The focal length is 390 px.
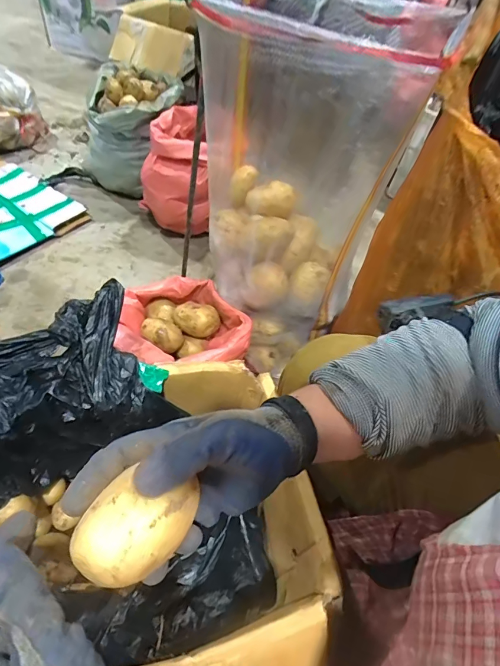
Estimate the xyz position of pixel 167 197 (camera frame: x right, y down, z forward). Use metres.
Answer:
(-0.235, -0.374, 1.135)

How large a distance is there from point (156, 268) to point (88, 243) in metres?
0.24

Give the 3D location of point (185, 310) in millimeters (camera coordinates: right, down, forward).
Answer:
(-138, -45, 835)

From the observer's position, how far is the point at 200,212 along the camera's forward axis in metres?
1.11

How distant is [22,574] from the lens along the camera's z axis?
17.7 cm

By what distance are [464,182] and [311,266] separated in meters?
0.28

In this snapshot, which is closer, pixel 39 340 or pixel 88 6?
pixel 39 340

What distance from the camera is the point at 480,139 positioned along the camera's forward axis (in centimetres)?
43.9

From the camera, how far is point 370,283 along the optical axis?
2.047ft

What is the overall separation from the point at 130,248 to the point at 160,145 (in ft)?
1.03

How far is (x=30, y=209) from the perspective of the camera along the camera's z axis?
125.6 cm

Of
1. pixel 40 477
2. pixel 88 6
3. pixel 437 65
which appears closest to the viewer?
pixel 437 65

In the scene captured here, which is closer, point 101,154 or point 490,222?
point 490,222

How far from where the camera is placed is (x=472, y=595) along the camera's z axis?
22.3 centimetres

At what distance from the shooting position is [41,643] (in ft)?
0.52

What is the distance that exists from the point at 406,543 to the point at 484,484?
106 mm

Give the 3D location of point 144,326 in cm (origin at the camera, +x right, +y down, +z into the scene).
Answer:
(-22.1, -1.1, 80.9)

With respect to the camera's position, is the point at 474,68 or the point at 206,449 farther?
the point at 474,68

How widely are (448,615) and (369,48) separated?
0.51m

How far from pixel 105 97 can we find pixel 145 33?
1.053ft

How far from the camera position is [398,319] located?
15.88 inches

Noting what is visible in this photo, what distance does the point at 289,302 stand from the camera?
2.380 ft

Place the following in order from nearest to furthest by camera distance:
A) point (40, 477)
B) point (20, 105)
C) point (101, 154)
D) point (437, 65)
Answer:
point (437, 65) → point (40, 477) → point (101, 154) → point (20, 105)
